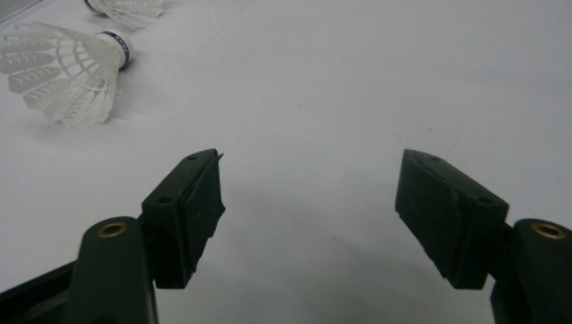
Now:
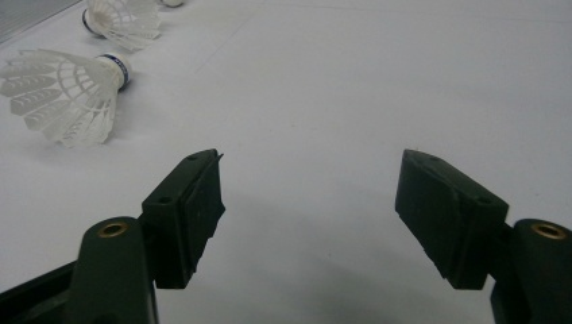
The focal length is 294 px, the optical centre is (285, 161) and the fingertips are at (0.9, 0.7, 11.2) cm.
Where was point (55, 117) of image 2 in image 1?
[55, 96]
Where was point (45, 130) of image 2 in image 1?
[45, 109]
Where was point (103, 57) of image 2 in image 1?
[103, 34]
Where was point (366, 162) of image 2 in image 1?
[370, 150]
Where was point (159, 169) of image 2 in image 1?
[161, 150]
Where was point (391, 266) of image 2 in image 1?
[393, 260]
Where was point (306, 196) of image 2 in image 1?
[309, 186]
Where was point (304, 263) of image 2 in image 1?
[305, 256]
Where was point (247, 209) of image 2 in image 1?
[248, 201]
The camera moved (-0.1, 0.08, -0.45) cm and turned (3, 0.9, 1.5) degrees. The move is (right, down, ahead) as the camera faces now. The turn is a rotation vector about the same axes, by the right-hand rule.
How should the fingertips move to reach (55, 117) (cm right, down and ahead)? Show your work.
In image 1: (55, 96)
Lens distortion: small
Without the rotation = (55, 96) rotated by (-3, -0.9, -1.5) degrees = (48, 117)
Shift in x = 48 - 55 = -7 px, too small to triangulate
Depth: about 19.4 cm
Right of the camera: about -15.3 cm
Down from the camera: about -3.0 cm
Offset = (right, down, depth) - fingertips = (-15.3, -3.0, 19.4) - (0.9, 0.7, 11.2) = (-16.2, -3.7, 8.2) cm
Between the fingers? no
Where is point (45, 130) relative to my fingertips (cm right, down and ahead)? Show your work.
In image 1: (45, 109)
Lens distortion: small
Without the rotation = (45, 109) rotated by (-3, -0.9, -1.5) degrees = (38, 131)
Shift in x = 38 - 45 = -7 px, too small to triangulate
Depth: about 19.0 cm
Right of the camera: about -15.7 cm
Down from the camera: about -2.1 cm
Offset = (right, down, depth) - fingertips = (-15.7, -2.1, 19.0) - (0.9, 0.7, 11.2) = (-16.6, -2.8, 7.8) cm
Between the fingers? no
